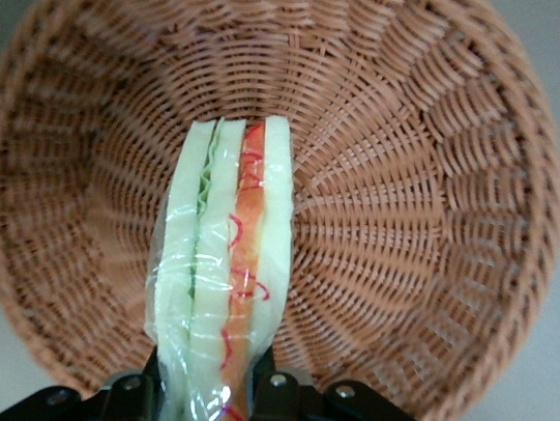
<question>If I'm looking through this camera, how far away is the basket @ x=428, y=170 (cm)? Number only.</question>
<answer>22.5</answer>
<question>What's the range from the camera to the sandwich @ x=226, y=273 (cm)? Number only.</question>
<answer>15.2</answer>
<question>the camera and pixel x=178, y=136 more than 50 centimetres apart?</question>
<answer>No</answer>
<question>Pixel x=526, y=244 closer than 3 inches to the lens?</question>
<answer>No</answer>
